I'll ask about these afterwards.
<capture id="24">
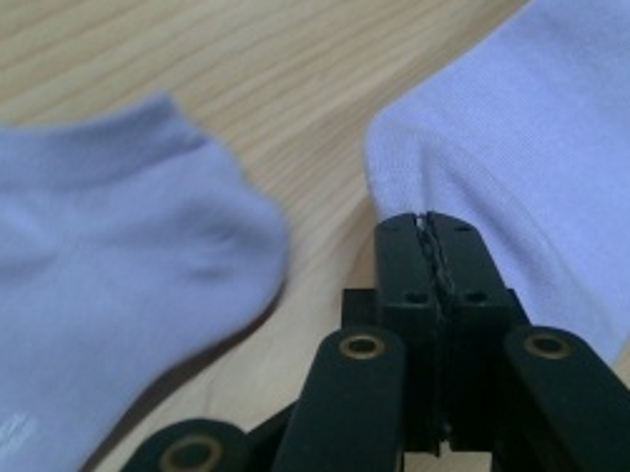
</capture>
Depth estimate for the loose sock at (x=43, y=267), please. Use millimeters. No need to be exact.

About 142 millimetres

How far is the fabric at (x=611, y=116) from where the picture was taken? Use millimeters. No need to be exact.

About 162 millimetres

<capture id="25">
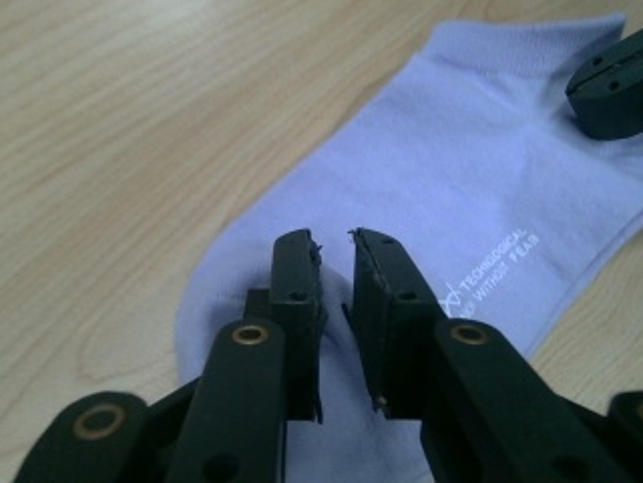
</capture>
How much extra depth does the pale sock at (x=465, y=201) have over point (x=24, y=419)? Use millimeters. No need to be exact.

About 28 millimetres

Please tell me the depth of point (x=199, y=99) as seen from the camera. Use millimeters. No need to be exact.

About 148 millimetres

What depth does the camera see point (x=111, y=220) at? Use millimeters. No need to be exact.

About 126 millimetres

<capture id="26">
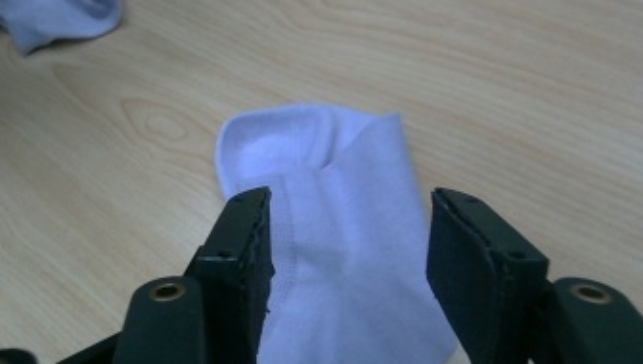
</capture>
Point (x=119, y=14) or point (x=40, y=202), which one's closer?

Point (x=40, y=202)

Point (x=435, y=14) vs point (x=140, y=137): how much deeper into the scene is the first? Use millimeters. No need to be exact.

About 40 millimetres

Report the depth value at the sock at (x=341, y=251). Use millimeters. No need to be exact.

About 155 millimetres

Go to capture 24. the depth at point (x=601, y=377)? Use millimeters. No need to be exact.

About 62 millimetres

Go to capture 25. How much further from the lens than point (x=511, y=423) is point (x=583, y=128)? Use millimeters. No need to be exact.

About 88 millimetres

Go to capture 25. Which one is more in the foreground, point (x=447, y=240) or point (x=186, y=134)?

Point (x=447, y=240)

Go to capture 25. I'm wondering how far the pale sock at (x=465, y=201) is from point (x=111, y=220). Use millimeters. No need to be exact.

About 104 millimetres

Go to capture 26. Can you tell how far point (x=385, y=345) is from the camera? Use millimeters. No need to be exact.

About 135 millimetres

